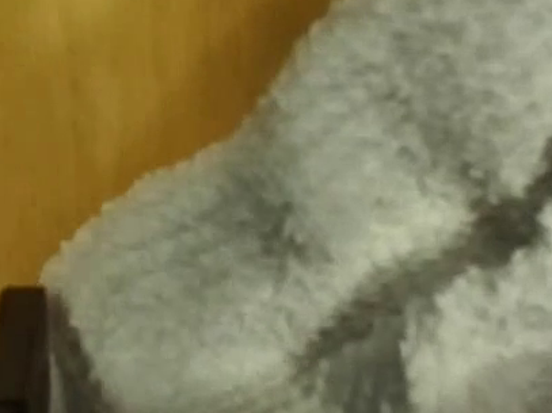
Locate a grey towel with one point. (539, 110)
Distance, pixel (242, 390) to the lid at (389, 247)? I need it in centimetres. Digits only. not in the image
